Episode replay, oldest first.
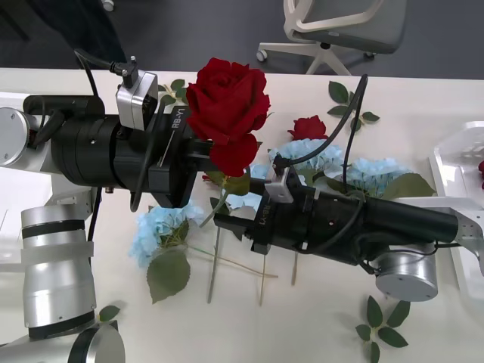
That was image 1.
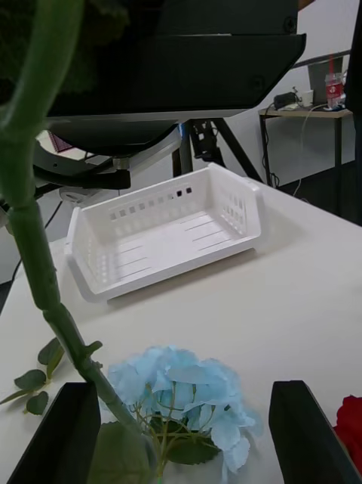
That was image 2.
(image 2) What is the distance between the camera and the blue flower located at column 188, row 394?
Roughly 28.0 centimeters.
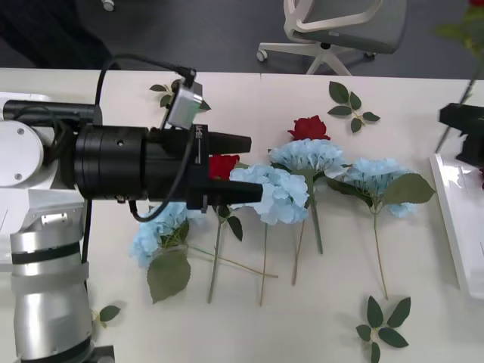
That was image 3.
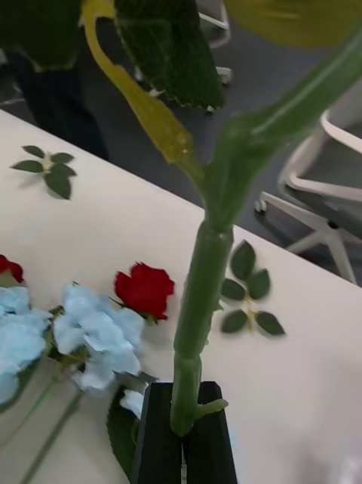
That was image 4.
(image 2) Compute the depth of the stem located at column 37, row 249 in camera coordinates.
Roughly 5.5 centimeters.
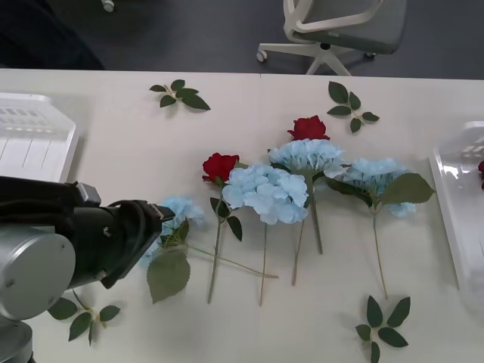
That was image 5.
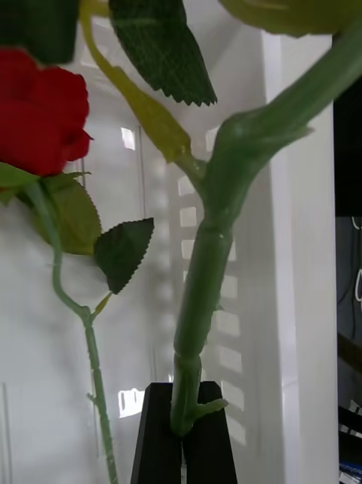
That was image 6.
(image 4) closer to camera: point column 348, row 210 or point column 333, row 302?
Point column 333, row 302.
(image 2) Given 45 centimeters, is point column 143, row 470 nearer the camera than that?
Yes.
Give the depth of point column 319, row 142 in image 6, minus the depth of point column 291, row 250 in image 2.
-19.3 centimeters.
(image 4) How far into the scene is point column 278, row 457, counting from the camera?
Roughly 32.8 centimeters.
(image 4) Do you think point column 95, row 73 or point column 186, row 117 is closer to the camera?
Point column 186, row 117.
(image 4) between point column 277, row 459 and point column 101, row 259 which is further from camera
Point column 101, row 259.
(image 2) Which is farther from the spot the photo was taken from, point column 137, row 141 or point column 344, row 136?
Point column 344, row 136.
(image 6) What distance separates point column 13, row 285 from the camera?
Roughly 19.1 centimeters.
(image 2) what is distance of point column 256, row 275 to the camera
Roughly 51.3 centimeters.
